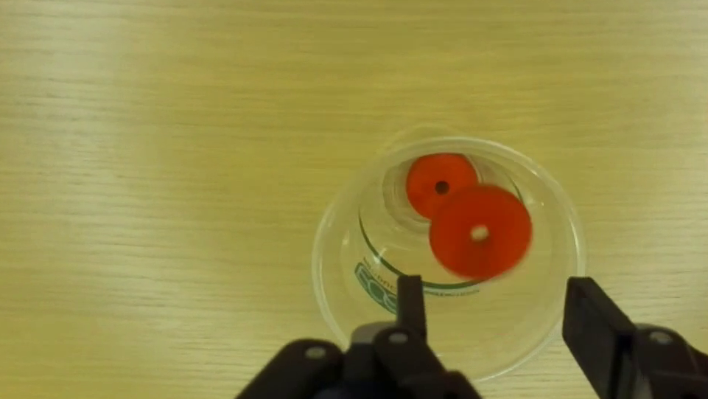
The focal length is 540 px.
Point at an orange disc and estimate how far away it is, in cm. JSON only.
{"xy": [443, 172], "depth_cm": 25.7}
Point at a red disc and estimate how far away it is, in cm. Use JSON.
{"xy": [479, 230], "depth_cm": 22.5}
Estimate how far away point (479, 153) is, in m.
0.282
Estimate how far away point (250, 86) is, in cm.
26.7
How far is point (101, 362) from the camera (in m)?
0.321
